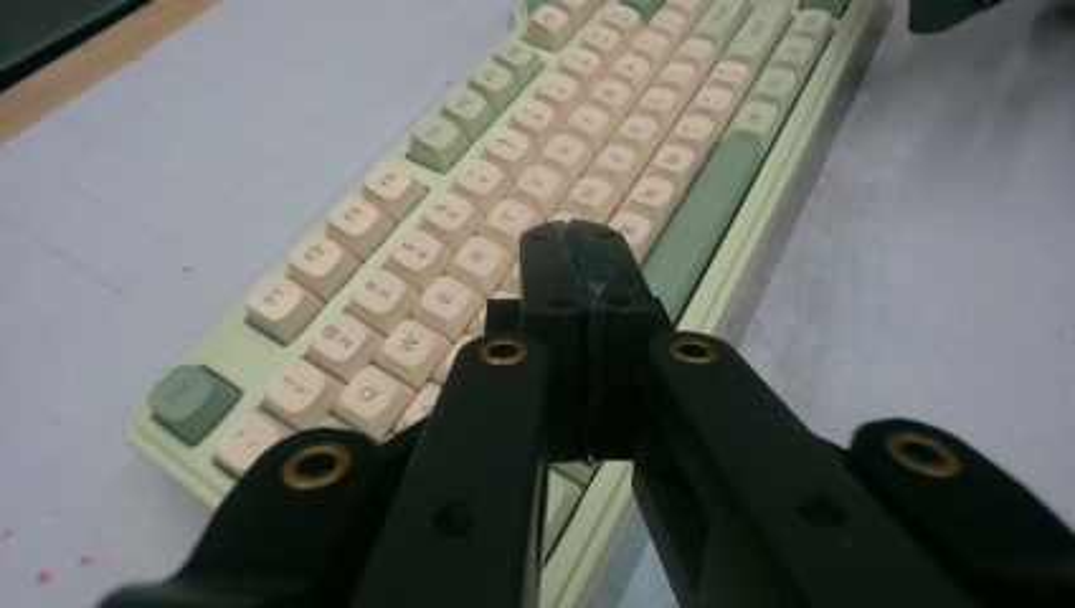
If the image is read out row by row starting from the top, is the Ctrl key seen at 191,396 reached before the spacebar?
No.

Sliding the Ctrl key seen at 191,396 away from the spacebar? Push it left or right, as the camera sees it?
Left.

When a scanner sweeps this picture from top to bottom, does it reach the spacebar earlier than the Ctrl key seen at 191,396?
Yes.

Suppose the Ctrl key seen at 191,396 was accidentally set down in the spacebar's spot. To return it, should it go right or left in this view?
Left.

